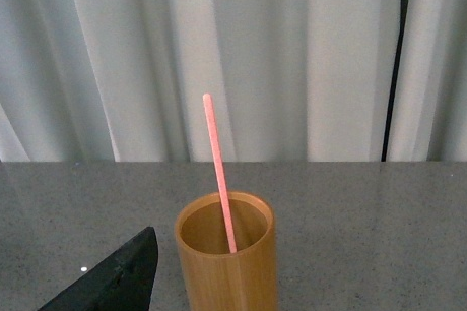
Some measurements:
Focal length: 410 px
Depth-wise, along the approach, the pink stick near x=208, y=105 lies in front of the fingers by 24.5 centimeters.
I need to move sideways to line up with the pink stick near x=208, y=105, and the move is 7.3 centimeters left.
